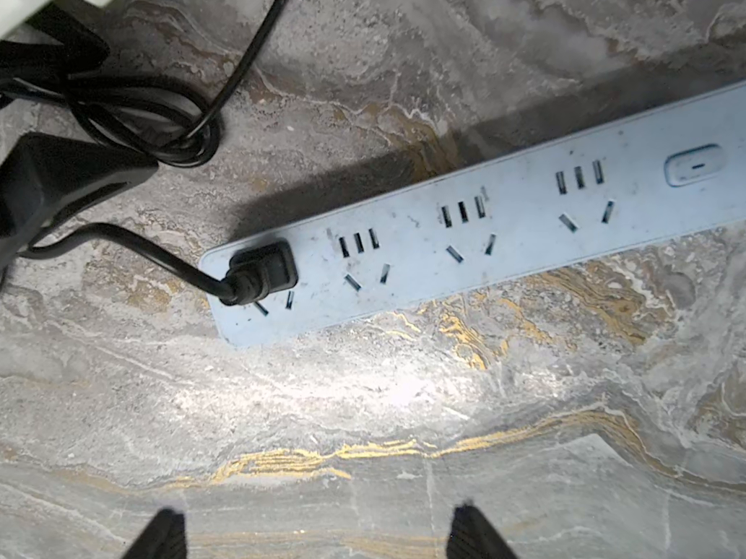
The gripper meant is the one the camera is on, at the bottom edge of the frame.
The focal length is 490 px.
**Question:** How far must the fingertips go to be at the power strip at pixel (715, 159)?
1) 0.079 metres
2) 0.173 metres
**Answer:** 2) 0.173 metres

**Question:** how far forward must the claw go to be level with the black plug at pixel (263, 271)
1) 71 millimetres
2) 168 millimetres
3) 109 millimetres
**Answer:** 3) 109 millimetres

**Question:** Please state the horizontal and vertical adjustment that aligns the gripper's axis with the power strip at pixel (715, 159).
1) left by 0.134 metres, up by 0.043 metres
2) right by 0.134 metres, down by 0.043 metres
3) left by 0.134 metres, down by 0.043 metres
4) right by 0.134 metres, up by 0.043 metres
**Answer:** 4) right by 0.134 metres, up by 0.043 metres

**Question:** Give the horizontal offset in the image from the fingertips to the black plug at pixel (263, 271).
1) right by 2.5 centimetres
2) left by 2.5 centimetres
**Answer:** 2) left by 2.5 centimetres

